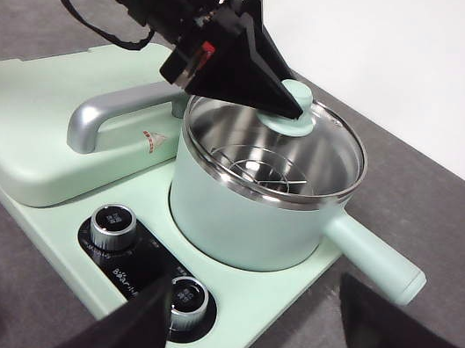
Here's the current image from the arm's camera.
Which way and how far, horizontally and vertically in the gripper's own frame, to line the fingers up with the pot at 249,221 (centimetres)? left 0.6cm, then down 5.5cm
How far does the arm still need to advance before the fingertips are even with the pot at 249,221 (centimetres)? around 16.2cm
